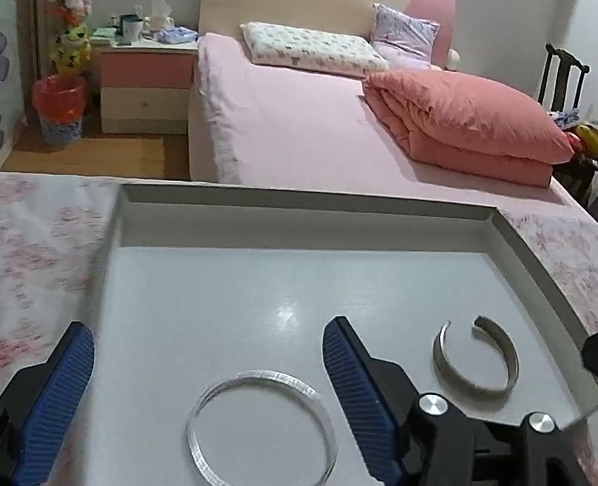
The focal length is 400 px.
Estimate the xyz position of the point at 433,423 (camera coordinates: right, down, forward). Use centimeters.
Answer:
(2.9, 3.6, 7.3)

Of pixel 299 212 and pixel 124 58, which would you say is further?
pixel 124 58

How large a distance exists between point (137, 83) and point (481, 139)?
4.823 feet

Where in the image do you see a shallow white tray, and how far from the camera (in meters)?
(276, 216), 0.290 meters

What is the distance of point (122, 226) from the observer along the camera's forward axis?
25.2 cm

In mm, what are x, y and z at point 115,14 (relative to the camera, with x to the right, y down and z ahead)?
(-893, -1192, 1685)

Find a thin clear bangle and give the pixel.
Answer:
(261,442)

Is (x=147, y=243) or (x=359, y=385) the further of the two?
(x=147, y=243)

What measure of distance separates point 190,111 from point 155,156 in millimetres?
266

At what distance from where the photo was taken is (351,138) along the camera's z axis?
123.8 centimetres

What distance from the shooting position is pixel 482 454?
0.069m

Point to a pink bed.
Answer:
(309, 124)

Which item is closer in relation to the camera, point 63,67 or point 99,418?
point 99,418

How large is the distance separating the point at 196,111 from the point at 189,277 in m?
1.397

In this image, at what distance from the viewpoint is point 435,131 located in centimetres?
113.5

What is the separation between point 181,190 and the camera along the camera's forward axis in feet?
0.867

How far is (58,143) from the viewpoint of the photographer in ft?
5.293

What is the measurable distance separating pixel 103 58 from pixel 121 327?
5.829ft

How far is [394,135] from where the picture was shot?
1320mm

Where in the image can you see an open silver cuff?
(476, 361)

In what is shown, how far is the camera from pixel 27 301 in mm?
196
